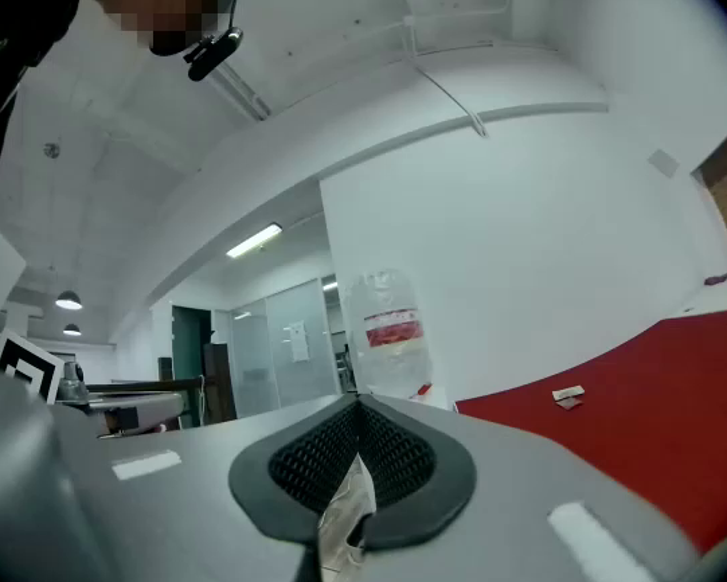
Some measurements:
1. How far is the spot at x=433, y=125 from where the picture was taken?
(A) 187.1 centimeters
(B) 96.6 centimeters
(B)
2. Compared with the spot at x=339, y=420, is the spot at x=437, y=256 farther from the camera?
(A) Yes
(B) No
(A)
3. Range to the spot at x=487, y=268?
(A) 20.4 centimeters
(B) 40.6 centimeters
(C) 81.1 centimeters
(D) 161.7 centimeters
(C)
4. What's the range from the camera to the spot at x=462, y=334?
(A) 131.5 centimeters
(B) 80.1 centimeters
(B)
5. Tell me the distance between the camera and the spot at x=187, y=403.
(A) 106.0 centimeters
(B) 61.4 centimeters
(A)
6. depth from camera for the spot at x=308, y=265
(A) 545.5 centimeters
(B) 853.0 centimeters
(C) 1333.9 centimeters
(D) 348.9 centimeters
(D)
